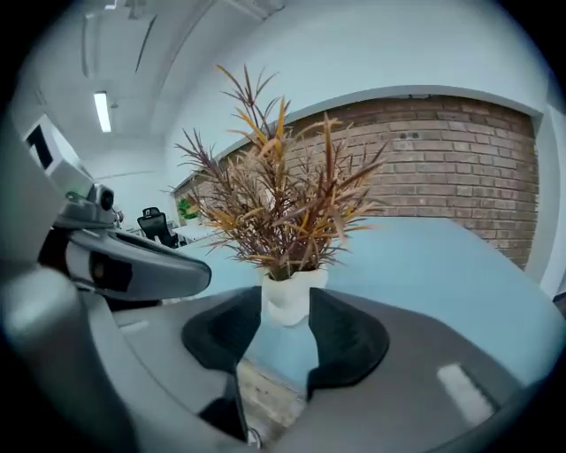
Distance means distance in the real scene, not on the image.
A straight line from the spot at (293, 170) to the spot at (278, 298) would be eighty-seven centimetres long.
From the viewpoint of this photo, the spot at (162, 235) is one hundred eighty-five centimetres away.
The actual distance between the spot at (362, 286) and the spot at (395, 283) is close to six centimetres.
